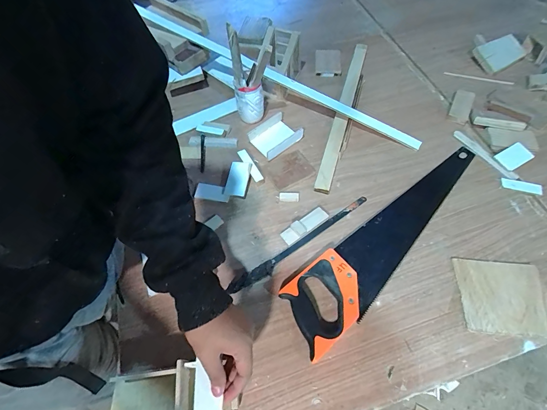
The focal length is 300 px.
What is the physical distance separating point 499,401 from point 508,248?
88.8 cm

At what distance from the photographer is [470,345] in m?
0.455

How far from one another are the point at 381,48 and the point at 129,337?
3.220 ft

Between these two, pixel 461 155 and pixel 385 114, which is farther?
pixel 385 114

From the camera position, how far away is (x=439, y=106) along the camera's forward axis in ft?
2.319

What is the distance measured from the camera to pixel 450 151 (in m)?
0.639

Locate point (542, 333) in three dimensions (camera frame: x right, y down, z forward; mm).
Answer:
(411, 196, 454)

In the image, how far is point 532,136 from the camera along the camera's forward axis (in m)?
0.646

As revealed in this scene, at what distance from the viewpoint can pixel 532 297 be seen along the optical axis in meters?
0.482

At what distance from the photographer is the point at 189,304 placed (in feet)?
1.128

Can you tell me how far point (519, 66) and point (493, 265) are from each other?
597 millimetres

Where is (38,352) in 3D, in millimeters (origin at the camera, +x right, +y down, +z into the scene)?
(-353, 221, 447)

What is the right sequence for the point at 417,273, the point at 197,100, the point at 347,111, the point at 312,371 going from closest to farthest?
the point at 312,371 → the point at 417,273 → the point at 347,111 → the point at 197,100

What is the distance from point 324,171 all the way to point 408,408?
95.2 cm

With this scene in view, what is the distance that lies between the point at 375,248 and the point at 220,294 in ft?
1.006

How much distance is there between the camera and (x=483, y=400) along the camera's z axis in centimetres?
105.4

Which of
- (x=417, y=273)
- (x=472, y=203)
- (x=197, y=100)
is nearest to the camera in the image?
(x=417, y=273)

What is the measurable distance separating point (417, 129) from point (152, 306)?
25.44 inches

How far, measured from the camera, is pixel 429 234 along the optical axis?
0.548 meters

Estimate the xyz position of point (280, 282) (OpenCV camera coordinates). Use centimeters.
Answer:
(1.3, 13.5, 51.8)

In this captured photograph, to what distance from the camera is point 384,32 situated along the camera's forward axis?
3.081 ft

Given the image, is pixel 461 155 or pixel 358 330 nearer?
pixel 358 330

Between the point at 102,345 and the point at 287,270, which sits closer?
the point at 287,270
